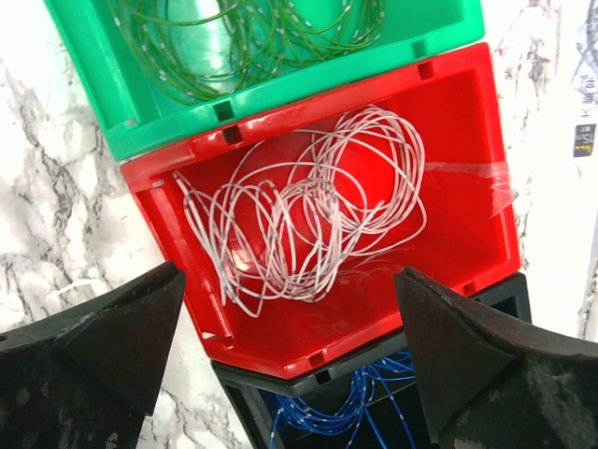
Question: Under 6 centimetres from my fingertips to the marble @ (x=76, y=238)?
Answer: nope

